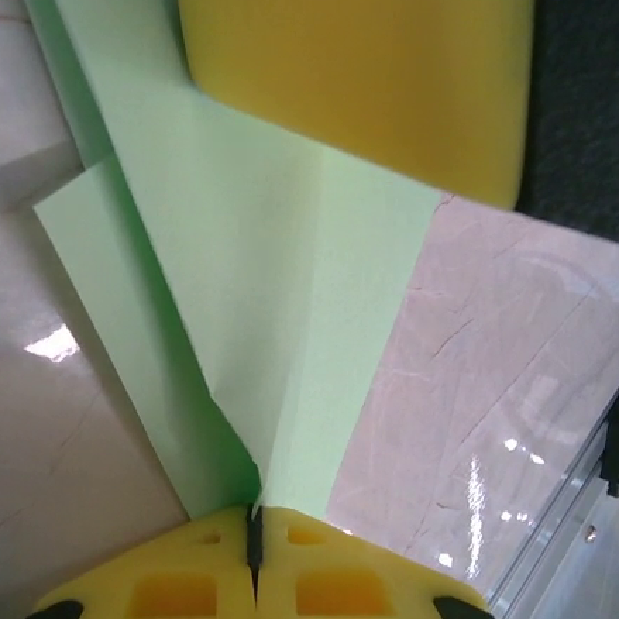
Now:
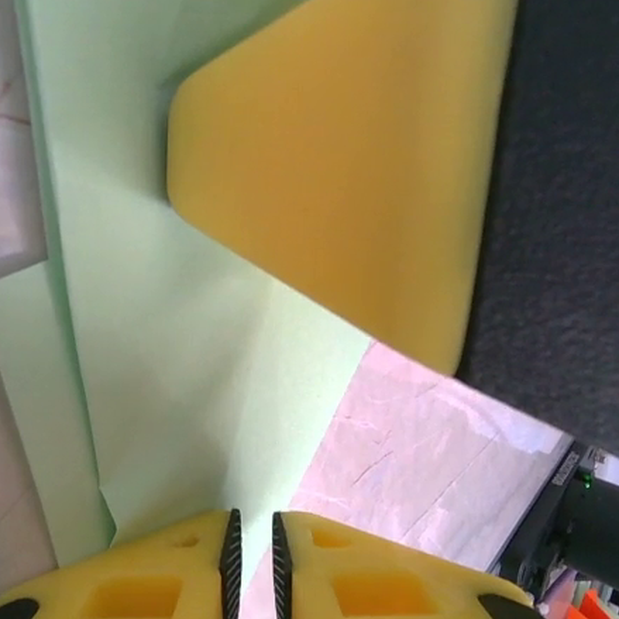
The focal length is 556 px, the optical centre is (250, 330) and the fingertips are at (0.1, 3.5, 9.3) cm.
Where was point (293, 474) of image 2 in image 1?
[372, 353]
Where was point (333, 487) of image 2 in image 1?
[411, 362]
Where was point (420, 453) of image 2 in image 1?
[505, 317]
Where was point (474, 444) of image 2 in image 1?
[566, 302]
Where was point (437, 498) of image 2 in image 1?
[529, 362]
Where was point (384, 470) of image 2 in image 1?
[466, 339]
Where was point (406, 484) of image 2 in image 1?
[493, 351]
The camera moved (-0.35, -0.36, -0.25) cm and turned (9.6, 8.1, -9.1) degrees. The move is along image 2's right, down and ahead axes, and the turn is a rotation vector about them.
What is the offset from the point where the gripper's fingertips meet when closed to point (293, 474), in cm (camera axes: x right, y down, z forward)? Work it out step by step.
Match in image 1: (372, 353)
Lens distortion: small
With the camera's turn undone = (372, 353) rotated by (-9.6, -8.1, 9.1) degrees = (281, 459)
Disparity in y = 459 − 474 = -15 px
Pixels from centre = 459 − 330 = 129 px
Depth = (focal length × move down − pixels from centre × move ahead) / disparity = (556 × (-0.36) − 129 × (-0.25)) / (-15) = (-200.16 − (-32.25)) / (-15) = -167.91 / (-15) = 11.2 cm
Right of the camera = (x − centre x) × depth / focal length = (293 − 250) × 11.2 / 556 = 0.9 cm
Down from the camera = (y − centre y) × depth / focal length = (474 − 330) × 11.2 / 556 = 2.9 cm
From the fingertips = (right, down, depth) − fingertips = (0.9, 2.9, 11.2) − (0.1, 3.5, 9.3) = (0.8, -0.6, 1.9) cm
Would closing now pinch that exact spot? no
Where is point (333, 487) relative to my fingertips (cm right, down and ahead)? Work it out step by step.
Match in image 1: (411, 362)
Lens distortion: small
With the camera's turn undone = (411, 362) rotated by (-9.6, -8.1, 9.1) degrees = (318, 474)
Disparity in x = 318 − 333 = -15 px
Pixels from centre = 318 − 250 = 68 px
Depth = (focal length × move right − pixels from centre × move ahead) / disparity = (556 × (-0.35) − 68 × (-0.25)) / (-15) = (-194.6 − (-17)) / (-15) = -177.6 / (-15) = 11.8 cm
Right of the camera = (x − centre x) × depth / focal length = (333 − 250) × 11.8 / 556 = 1.8 cm
Down from the camera = (y − centre y) × depth / focal length = (487 − 330) × 11.8 / 556 = 3.3 cm
From the fingertips = (right, down, depth) − fingertips = (1.8, 3.3, 11.8) − (0.1, 3.5, 9.3) = (1.7, -0.2, 2.5) cm
Would closing now pinch that exact spot? no
